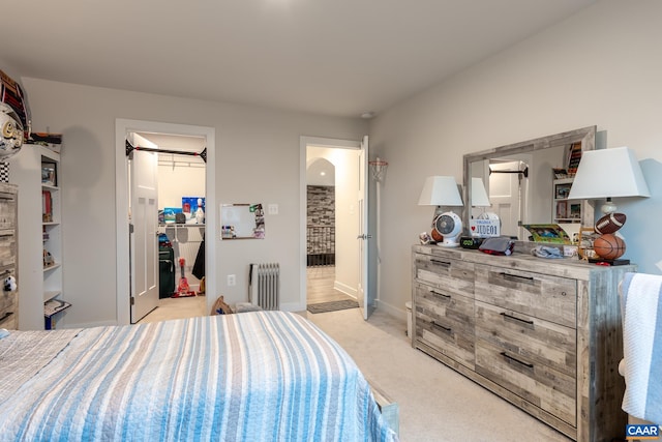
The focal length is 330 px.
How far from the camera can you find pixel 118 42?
240 centimetres

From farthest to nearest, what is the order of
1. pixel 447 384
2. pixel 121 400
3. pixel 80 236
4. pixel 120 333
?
pixel 80 236, pixel 447 384, pixel 120 333, pixel 121 400

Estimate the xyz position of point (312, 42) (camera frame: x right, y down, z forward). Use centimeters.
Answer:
(-13, -130, 240)

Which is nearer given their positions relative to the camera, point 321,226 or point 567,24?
point 567,24

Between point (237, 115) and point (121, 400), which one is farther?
point (237, 115)

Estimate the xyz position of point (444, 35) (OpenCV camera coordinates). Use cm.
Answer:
(80, -130, 232)

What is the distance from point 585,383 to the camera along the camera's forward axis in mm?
1661

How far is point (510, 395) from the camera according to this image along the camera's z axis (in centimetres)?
208

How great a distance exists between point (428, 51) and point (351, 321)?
277cm

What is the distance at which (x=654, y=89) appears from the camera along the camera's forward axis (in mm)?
1725

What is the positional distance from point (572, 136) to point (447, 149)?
115 cm

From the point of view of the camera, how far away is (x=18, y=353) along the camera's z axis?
49.4 inches

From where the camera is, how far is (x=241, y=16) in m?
2.08

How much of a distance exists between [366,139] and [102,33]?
98.4 inches

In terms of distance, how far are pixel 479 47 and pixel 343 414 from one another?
103 inches

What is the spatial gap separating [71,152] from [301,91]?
7.59 feet

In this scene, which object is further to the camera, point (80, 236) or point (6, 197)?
point (80, 236)

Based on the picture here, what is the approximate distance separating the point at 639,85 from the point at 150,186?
4.53 metres

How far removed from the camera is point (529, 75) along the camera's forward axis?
7.75 feet

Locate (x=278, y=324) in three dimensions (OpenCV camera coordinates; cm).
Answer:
(-25, 49, 156)

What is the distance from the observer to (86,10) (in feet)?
6.63

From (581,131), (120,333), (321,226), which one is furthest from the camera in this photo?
(321,226)

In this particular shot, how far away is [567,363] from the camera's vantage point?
69.2 inches
